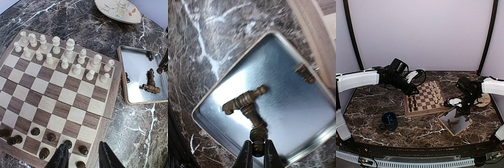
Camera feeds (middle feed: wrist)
Range to the board at [318, 45]? Tell me briefly. Depth: 113 mm.
Range to the tray at [295, 105]? Tell me briefly. Depth: 151 mm.
Range to pixel [203, 10]? Tell me briefly. Depth: 148 mm.
Range to pixel [175, 104]? Tell me briefly. Depth: 182 mm.
Range to pixel [270, 84]? Tell me briefly. Depth: 151 mm.
